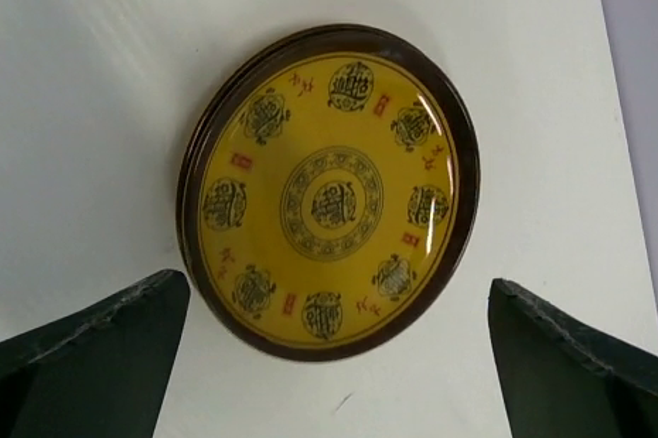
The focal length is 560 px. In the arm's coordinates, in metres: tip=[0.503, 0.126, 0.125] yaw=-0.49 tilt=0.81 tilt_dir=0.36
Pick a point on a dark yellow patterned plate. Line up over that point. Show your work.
Dark yellow patterned plate: at (330, 188)
Where the gripper would land: (205, 205)
Offset right in the image ≈ 0.060 m
Offset up in the image ≈ -0.001 m
Image right, in the arm's axes = (cos(yaw), sin(yaw)) = (cos(-0.49), sin(-0.49)) = (0.882, -0.471)
Image up, in the arm's axes = (-sin(yaw), cos(yaw)) = (0.471, 0.882)
Move = offset right × image right + offset up × image up = 0.060 × (0.882, -0.471) + (-0.001) × (0.471, 0.882) = (0.052, -0.029) m
Target = tip + move = (0.503, 0.126) + (0.052, -0.029) = (0.555, 0.097) m
Length of the move = √(0.052² + (-0.029)²) = 0.060 m
Lined up already (within 0.02 m)? 0.060 ≥ 0.02, so no
